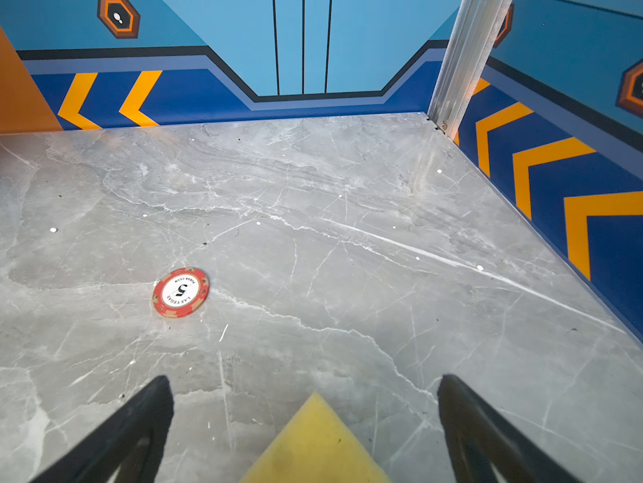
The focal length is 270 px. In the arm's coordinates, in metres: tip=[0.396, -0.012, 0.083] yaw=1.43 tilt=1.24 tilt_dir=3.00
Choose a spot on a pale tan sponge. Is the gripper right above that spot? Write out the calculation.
Pale tan sponge: at (316, 443)
Where the gripper would land: (301, 425)
Offset right in the picture ≈ 0.007 m
Offset up in the picture ≈ -0.007 m
Picture right, in the arm's axes = (cos(yaw), sin(yaw)) = (cos(1.43), sin(1.43)) = (0.140, 0.990)
Picture up, in the arm's axes = (-sin(yaw), cos(yaw)) = (-0.990, 0.140)
Move = offset right × picture right + offset up × picture up = 0.007 × (0.140, 0.990) + (-0.007) × (-0.990, 0.140) = (0.008, 0.006) m
New position = tip + move = (0.396, -0.012) + (0.008, 0.006) = (0.404, -0.006) m
Length of the move = √(0.008² + 0.006²) = 0.010 m
Lined up (within 0.02 m)? 0.010 < 0.02, so yes
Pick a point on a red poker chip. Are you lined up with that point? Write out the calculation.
Red poker chip: at (181, 292)
Where the gripper would land: (301, 425)
Offset right in the picture ≈ -0.089 m
Offset up in the picture ≈ 0.082 m
Picture right, in the arm's axes = (cos(yaw), sin(yaw)) = (cos(1.43), sin(1.43)) = (0.140, 0.990)
Picture up, in the arm's axes = (-sin(yaw), cos(yaw)) = (-0.990, 0.140)
Move = offset right × picture right + offset up × picture up = -0.089 × (0.140, 0.990) + 0.082 × (-0.990, 0.140) = (-0.094, -0.077) m
New position = tip + move = (0.396, -0.012) + (-0.094, -0.077) = (0.302, -0.089) m
Length of the move = √((-0.094)² + (-0.077)²) = 0.122 m
Lined up (within 0.02 m)? 0.122 ≥ 0.02, so no
